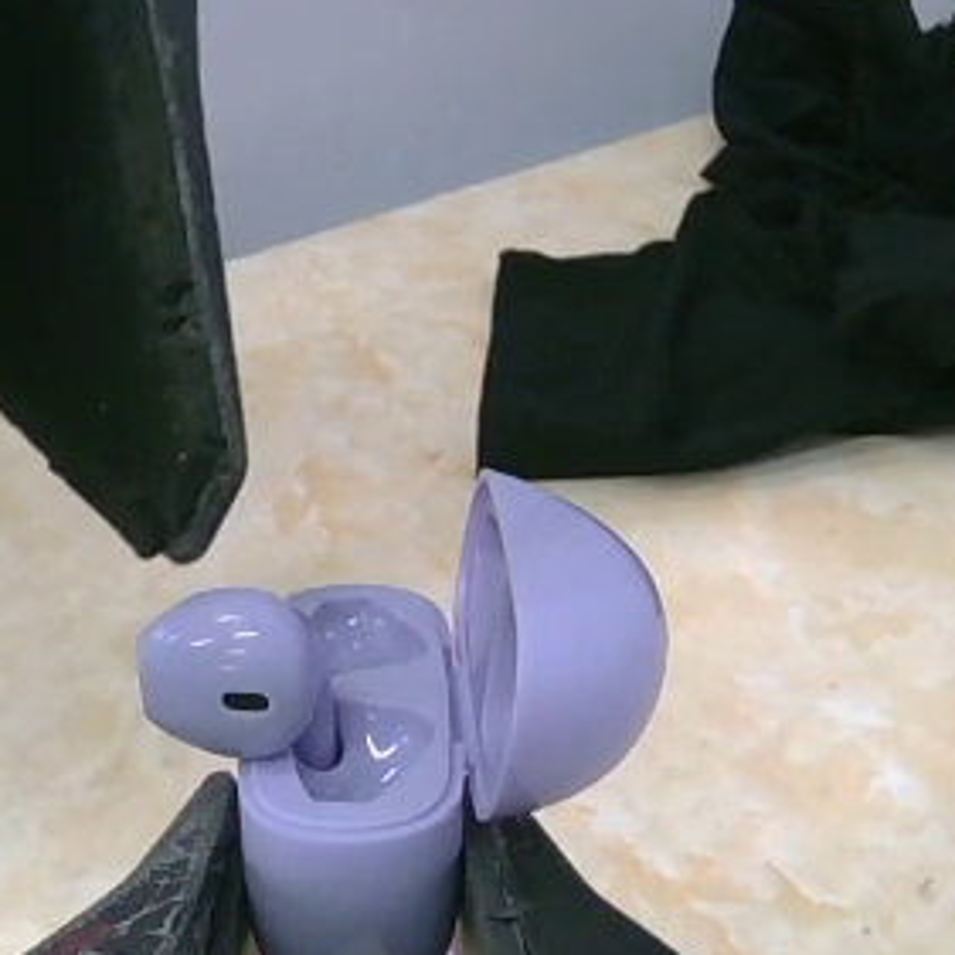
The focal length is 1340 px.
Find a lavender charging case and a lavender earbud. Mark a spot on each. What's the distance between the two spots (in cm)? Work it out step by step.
Lavender charging case: at (494, 715), depth ~ 11.9 cm
Lavender earbud: at (229, 671), depth ~ 11.4 cm
Gap across the image ~ 2.3 cm
Depth gap = 11.9 - 11.4 = 0.5 cm
Total distance = sqrt(gap across the image**2 + depth gap**2) = sqrt(2.3**2 + 0.5**2) = 2.4 cm
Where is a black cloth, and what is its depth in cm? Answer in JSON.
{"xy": [939, 236], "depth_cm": 50.9}
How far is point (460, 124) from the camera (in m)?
0.78
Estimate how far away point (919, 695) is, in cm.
43.7
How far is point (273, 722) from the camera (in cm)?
11.7
